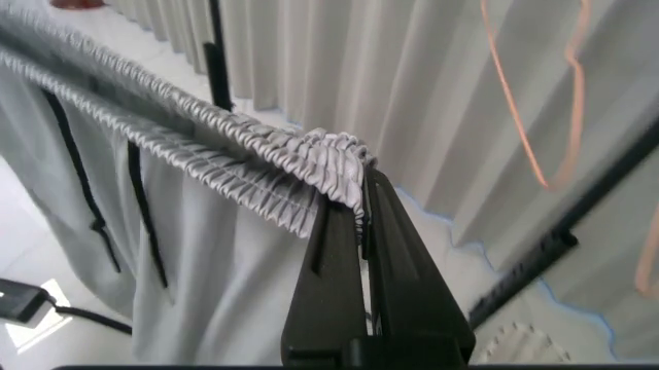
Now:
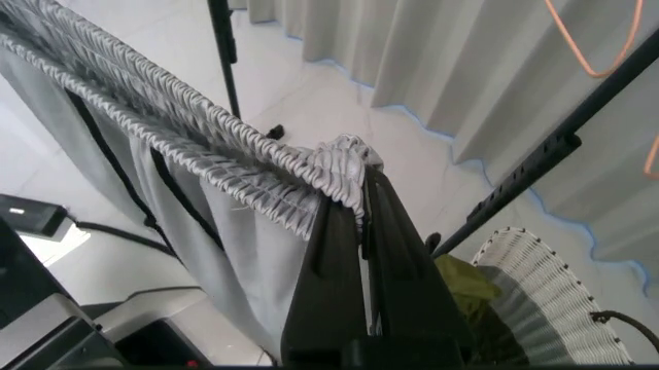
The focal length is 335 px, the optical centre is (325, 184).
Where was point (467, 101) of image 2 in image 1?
[463, 184]
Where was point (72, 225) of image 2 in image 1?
[51, 310]
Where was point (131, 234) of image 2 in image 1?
[110, 320]
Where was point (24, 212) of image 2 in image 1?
[3, 295]
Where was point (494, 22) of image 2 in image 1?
[482, 113]
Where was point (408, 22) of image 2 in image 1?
[401, 112]
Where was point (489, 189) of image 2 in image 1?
[492, 277]
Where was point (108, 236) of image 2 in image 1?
[88, 323]
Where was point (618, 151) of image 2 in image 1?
[620, 238]
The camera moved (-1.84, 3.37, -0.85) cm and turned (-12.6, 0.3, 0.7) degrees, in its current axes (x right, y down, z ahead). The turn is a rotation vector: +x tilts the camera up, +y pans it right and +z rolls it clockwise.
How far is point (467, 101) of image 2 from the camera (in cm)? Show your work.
In image 1: (463, 184)
Lens distortion: small
Without the rotation = (463, 184) rotated by (12.6, -0.3, -0.7) degrees = (464, 107)
Parallax in y = 107 − 101 = 6 px, too small to triangulate
Estimated depth ≈ 124.1 cm
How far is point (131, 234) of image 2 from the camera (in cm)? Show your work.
In image 1: (110, 320)
Lens distortion: small
Without the rotation = (110, 320) rotated by (12.6, -0.3, -0.7) degrees = (122, 243)
Parallax in x = 122 − 131 = -9 px, too small to triangulate
Estimated depth ≈ 109.5 cm
